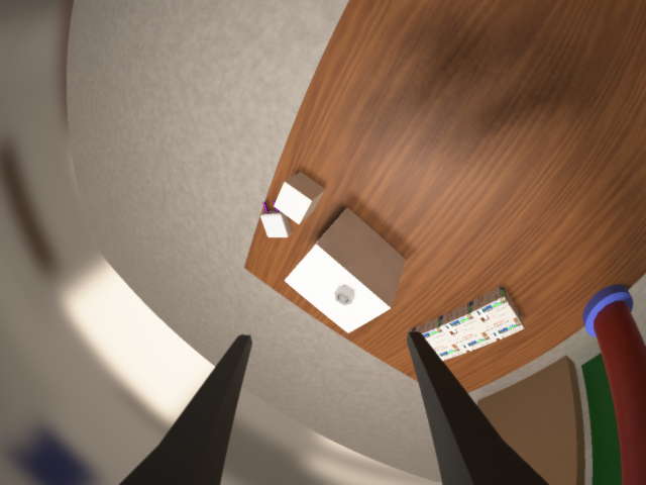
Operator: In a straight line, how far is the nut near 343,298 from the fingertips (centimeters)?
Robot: I'd put it at 17.9 cm.
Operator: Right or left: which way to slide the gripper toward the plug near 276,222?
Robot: From what I can see, left.
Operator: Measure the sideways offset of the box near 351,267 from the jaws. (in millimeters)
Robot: 26 mm to the right, more or less.
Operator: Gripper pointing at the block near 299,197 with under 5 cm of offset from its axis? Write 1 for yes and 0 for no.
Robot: 1
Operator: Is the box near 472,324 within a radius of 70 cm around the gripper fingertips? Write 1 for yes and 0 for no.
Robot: 1
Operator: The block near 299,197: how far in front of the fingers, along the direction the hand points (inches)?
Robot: Roughly 8.8 in ahead of the tips.
